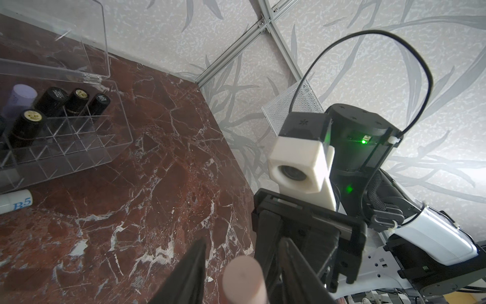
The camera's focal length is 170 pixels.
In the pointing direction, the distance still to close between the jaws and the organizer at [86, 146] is 0.197 meters.
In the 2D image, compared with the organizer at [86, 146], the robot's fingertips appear lower.
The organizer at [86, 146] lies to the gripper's left.
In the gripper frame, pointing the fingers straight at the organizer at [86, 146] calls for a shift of 0.261 meters left and 0.035 meters down.
